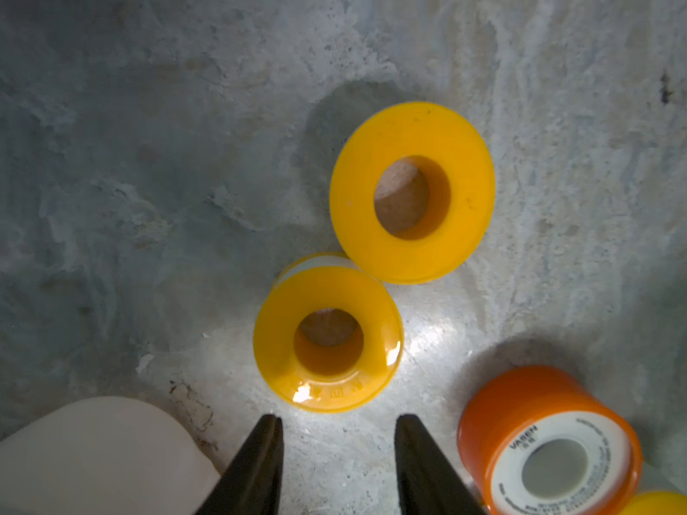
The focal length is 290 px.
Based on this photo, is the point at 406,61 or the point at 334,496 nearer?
the point at 406,61

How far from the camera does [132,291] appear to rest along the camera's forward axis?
132 millimetres

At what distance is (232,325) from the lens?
0.448 ft

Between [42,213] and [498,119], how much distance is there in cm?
19.9

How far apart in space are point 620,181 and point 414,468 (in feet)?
0.459

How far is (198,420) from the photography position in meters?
0.145

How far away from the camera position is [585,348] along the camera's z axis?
0.142 metres

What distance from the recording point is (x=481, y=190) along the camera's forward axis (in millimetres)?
104

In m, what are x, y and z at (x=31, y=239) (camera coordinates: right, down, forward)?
(-0.139, -0.008, 0.127)

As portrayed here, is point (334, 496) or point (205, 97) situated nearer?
point (205, 97)

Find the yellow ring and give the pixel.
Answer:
[272, 348]

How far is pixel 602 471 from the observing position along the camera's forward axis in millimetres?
131

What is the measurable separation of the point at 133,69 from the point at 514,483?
0.776 ft

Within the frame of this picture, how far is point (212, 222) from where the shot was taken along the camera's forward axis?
12.7 cm

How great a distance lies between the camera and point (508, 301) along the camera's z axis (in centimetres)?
13.7

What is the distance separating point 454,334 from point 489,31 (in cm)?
12.0

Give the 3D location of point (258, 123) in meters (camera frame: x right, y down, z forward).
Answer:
(-0.035, -0.052, 0.119)
